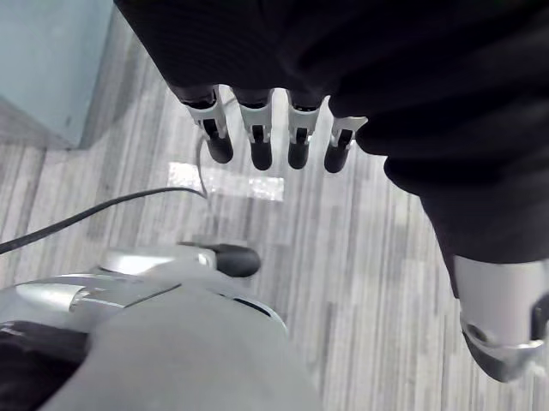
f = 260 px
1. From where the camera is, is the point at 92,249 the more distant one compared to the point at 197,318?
yes
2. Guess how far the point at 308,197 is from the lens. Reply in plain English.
Roughly 65.1 centimetres.
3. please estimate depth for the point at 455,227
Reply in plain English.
7.9 centimetres or so.
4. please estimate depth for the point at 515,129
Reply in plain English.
Estimated at 5.4 centimetres.
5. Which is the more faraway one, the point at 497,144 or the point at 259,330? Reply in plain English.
The farther one is the point at 259,330.
